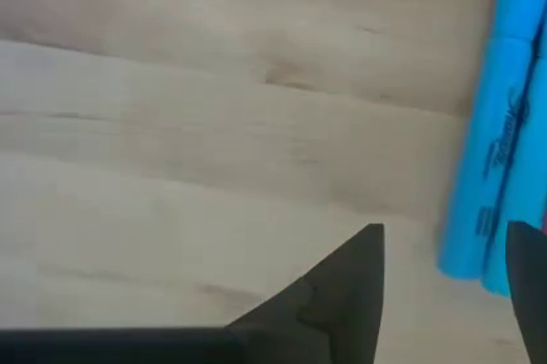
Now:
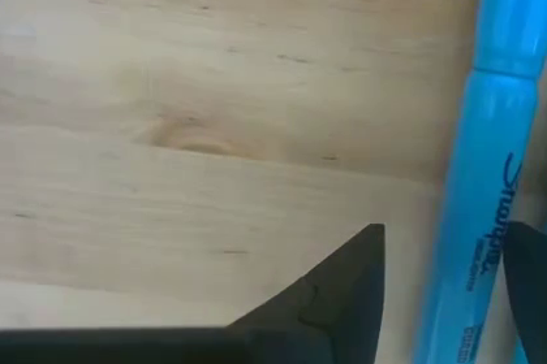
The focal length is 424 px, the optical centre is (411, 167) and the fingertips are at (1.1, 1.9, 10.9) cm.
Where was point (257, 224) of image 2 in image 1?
[331, 140]
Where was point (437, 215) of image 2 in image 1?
[463, 131]
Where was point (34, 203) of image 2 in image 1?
[172, 121]
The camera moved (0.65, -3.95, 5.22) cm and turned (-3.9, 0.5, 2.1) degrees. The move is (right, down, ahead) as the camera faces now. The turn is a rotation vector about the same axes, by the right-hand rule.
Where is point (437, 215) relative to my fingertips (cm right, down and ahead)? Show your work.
Same point in image 1: (463, 131)
Lens distortion: small
With the camera's turn undone = (463, 131) rotated by (3.9, -0.5, -2.1) degrees = (458, 100)
Disparity in y = 100 - 215 = -115 px
Pixels from centre = 100 - 167 = -67 px
Depth = (focal length · move down - pixels from centre · move ahead) / disparity = (424 · (-3.95) - (-67) · 5.22) / (-115) = (-1674.8 - (-349.74)) / (-115) = -1325.06 / (-115) = 11.5 cm
Right of the camera = (x - centre x) · depth / focal length = (437 - 411) · 11.5 / 424 = 0.7 cm
Down from the camera = (y - centre y) · depth / focal length = (215 - 167) · 11.5 / 424 = 1.3 cm
From the fingertips = (right, down, depth) - fingertips = (0.7, 1.3, 11.5) - (1.1, 1.9, 10.9) = (-0.4, -0.6, 0.6) cm
Between the fingers? maybe
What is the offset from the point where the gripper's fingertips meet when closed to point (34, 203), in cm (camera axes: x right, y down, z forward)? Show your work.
Same point in image 1: (172, 121)
Lens distortion: small
With the camera's turn undone = (172, 121) rotated by (3.9, -0.5, -2.1) degrees = (163, 100)
Disparity in x = 163 - 34 = 129 px
Pixels from centre = 163 - 411 = -248 px
Depth = (focal length · move right - pixels from centre · move ahead) / disparity = (424 · 0.65 - (-248) · 5.22) / 129 = (275.6 - (-1294.56)) / 129 = 1570.16 / 129 = 12.2 cm
Right of the camera ≈ -11.0 cm
Down from the camera ≈ 1.1 cm
From the fingertips = (right, down, depth) - fingertips = (-11.0, 1.1, 12.2) - (1.1, 1.9, 10.9) = (-12.1, -0.8, 1.3) cm
Between the fingers? no
